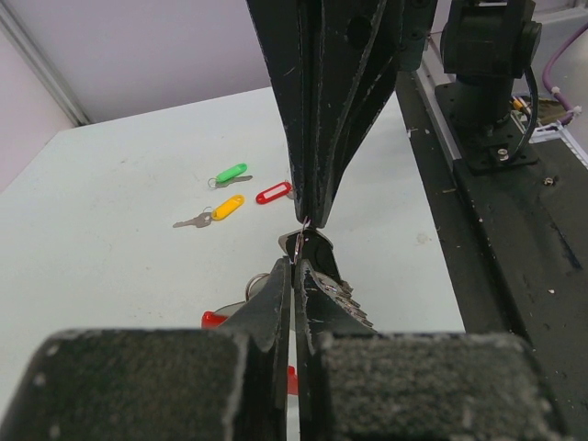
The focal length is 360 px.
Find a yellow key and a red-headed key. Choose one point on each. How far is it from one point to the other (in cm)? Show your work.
Yellow key: at (223, 210), depth ~ 45.4 cm
Red-headed key: at (282, 188), depth ~ 45.9 cm
Gap in the image plane ~ 7.9 cm
Depth gap = 45.9 - 45.4 = 0.5 cm
Total distance = sqrt(gap in the image plane**2 + depth gap**2) = sqrt(7.9**2 + 0.5**2) = 7.9 cm
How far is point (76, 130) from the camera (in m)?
0.76
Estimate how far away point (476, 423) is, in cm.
2.9
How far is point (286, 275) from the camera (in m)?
0.12
